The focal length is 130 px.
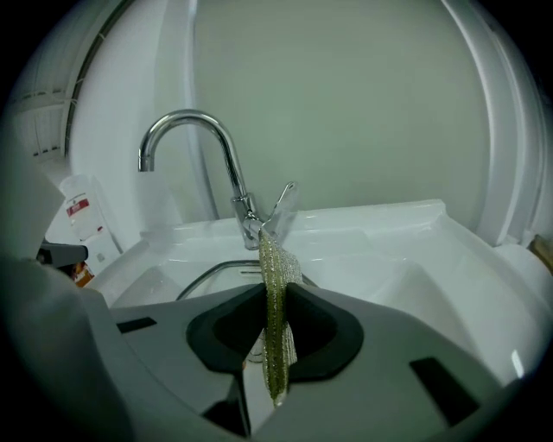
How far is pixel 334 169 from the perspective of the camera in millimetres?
362

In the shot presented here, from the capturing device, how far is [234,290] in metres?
0.085

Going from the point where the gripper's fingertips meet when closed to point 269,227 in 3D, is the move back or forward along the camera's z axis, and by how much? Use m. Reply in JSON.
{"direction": "forward", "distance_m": 0.081}

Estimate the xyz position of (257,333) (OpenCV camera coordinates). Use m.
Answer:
(-0.015, 0.090, 0.083)

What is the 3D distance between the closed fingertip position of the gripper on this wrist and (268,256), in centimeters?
2.1

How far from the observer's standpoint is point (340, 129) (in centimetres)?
31.3

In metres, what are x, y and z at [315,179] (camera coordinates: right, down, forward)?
(0.118, -0.127, 0.383)

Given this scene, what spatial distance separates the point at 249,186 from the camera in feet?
1.387

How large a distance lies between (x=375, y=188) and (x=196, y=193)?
1.997 feet

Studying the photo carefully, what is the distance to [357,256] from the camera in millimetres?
204

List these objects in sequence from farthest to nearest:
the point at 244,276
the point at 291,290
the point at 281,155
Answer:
the point at 281,155 > the point at 244,276 > the point at 291,290

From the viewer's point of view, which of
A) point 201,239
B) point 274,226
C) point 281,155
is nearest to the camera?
point 274,226

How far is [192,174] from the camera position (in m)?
0.397

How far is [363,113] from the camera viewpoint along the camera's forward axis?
278mm

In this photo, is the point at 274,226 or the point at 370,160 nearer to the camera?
the point at 274,226

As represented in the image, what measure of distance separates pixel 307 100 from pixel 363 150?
0.222m

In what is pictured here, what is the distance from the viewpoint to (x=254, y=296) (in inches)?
3.28

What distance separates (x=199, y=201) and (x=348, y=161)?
1.691ft

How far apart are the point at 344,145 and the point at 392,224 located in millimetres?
257

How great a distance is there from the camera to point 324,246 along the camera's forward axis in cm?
24.1

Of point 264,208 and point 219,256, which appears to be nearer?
point 219,256

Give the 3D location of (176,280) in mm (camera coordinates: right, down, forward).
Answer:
(-262, 159, 272)

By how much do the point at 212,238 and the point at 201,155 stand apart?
0.315m

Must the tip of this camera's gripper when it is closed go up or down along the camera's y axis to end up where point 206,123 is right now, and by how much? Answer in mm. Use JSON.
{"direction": "up", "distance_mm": 196}

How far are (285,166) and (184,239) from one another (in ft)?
1.246

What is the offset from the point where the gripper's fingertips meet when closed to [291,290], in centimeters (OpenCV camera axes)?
(1.8, 0.1, -1.4)
